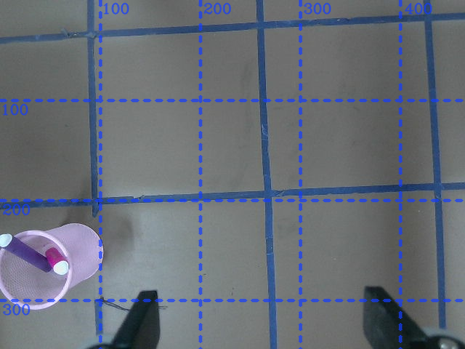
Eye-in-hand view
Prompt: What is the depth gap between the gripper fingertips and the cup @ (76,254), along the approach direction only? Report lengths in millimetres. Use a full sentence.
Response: The along-axis distance from the fingertips to the cup @ (76,254) works out to 235mm.

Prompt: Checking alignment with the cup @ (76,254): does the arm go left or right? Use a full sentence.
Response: The side of the gripper that the cup @ (76,254) is on is the left.

